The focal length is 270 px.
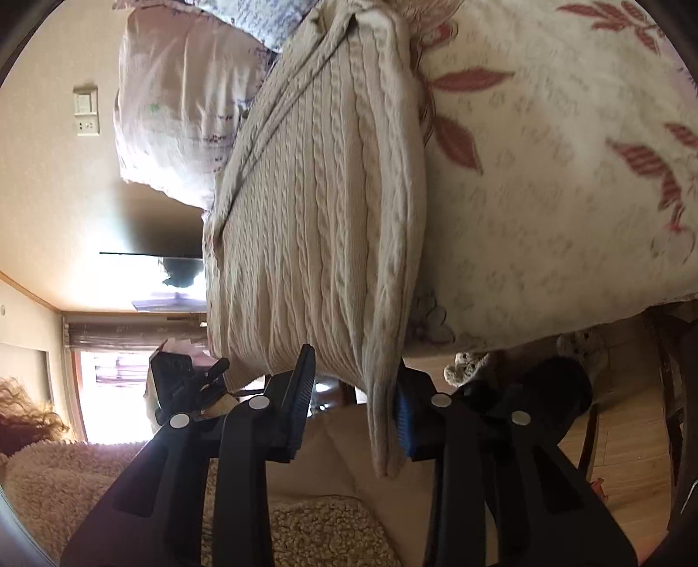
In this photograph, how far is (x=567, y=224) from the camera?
2.43 inches

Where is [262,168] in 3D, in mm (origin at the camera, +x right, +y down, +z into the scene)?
(-102, -136, 288)

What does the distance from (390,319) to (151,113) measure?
57.0cm

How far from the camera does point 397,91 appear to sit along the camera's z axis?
0.340 ft

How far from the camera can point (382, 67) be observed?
11.6cm

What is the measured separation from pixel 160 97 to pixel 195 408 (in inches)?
21.40

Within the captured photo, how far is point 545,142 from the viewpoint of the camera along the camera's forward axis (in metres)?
0.06

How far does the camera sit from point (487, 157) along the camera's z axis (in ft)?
0.28

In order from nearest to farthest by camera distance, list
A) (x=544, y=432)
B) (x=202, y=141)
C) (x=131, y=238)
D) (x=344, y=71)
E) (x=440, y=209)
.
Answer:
(x=544, y=432) < (x=440, y=209) < (x=344, y=71) < (x=202, y=141) < (x=131, y=238)

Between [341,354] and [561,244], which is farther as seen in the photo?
[341,354]

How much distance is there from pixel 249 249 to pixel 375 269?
0.23m

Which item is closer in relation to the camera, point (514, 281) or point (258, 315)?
point (514, 281)

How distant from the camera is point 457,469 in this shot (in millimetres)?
50

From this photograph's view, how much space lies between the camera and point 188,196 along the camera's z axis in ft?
1.95

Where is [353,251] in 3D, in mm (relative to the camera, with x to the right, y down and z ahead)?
(3, -16, 135)

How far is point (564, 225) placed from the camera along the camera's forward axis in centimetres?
6.3

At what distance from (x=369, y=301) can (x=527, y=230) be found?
78 millimetres

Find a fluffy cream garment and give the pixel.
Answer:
(57, 471)
